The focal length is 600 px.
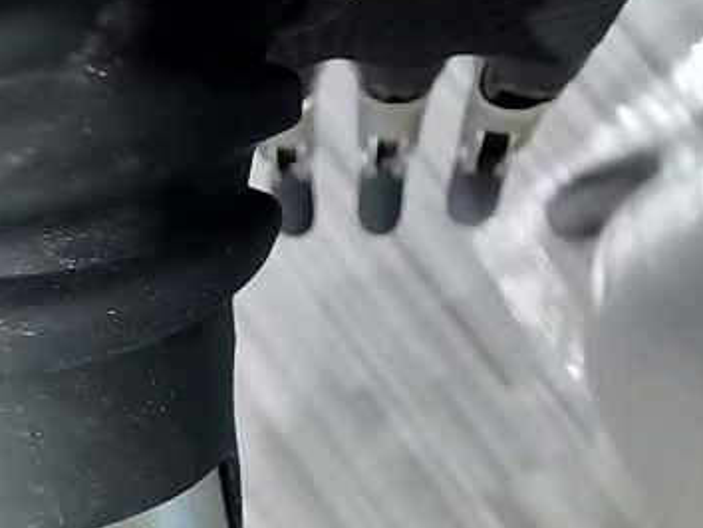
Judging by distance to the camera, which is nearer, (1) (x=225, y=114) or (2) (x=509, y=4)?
(1) (x=225, y=114)

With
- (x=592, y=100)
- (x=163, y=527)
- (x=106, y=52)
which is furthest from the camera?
(x=592, y=100)

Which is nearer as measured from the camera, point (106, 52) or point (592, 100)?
point (106, 52)

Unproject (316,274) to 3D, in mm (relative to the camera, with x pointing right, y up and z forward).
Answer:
(-40, -13, 654)

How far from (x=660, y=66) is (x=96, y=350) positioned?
2.015 feet

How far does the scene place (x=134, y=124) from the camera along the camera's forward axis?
5.4cm

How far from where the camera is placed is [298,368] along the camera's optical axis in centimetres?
67.8

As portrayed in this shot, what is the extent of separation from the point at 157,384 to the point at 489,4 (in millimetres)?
73

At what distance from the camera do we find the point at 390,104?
14.6cm

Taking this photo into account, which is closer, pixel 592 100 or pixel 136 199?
pixel 136 199

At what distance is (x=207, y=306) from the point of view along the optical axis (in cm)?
6.6

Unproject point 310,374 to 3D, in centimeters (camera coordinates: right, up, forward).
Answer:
(-4.8, -12.6, 67.5)

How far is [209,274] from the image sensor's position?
0.06 meters

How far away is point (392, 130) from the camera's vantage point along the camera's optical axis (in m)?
0.15

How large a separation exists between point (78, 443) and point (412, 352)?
584mm

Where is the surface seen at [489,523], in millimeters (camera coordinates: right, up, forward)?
(144, -275, 639)

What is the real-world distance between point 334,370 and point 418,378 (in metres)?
0.09

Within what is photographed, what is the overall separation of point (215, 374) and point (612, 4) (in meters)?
0.08

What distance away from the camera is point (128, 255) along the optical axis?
2.30 inches

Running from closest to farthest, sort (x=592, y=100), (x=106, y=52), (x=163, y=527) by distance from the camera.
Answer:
(x=106, y=52) < (x=163, y=527) < (x=592, y=100)

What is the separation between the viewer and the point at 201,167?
0.201ft

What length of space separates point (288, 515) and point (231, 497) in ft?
2.25

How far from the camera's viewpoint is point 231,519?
86 mm
